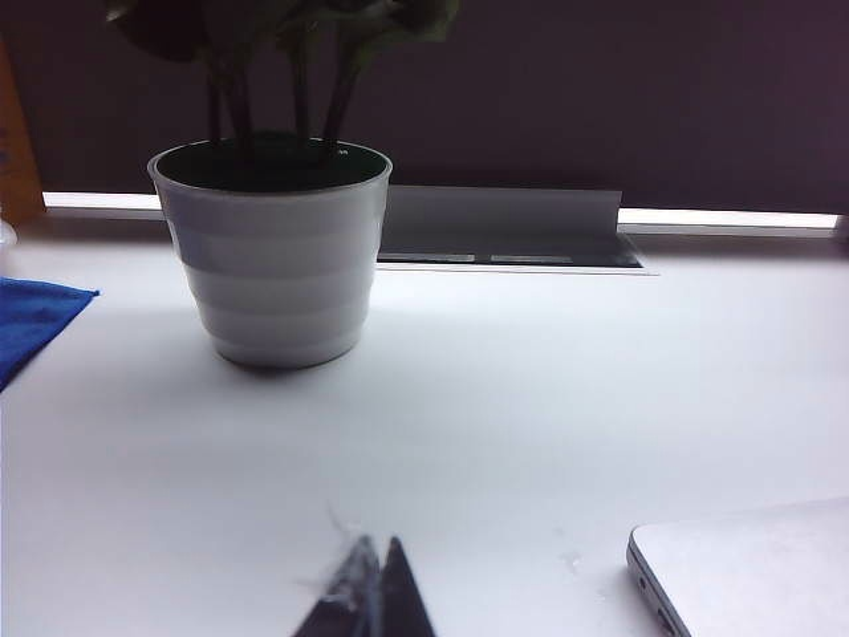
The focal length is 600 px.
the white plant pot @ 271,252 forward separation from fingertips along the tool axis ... 28.4 cm
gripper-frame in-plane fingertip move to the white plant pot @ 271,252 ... left: 9.6 cm; down: 6.6 cm
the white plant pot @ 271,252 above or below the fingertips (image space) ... above
